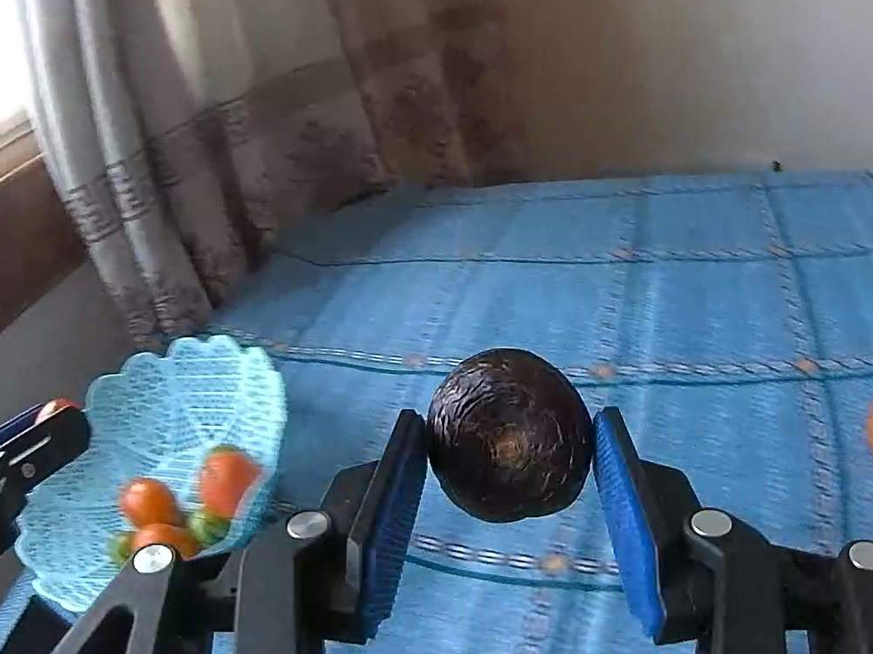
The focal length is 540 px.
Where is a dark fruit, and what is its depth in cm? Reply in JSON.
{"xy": [507, 420], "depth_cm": 11.1}
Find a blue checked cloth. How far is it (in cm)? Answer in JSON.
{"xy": [742, 315], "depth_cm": 33.1}
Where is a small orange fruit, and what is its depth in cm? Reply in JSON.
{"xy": [179, 538], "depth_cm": 22.2}
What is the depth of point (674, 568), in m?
0.068
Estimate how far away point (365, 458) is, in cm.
29.4
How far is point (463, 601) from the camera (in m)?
0.214
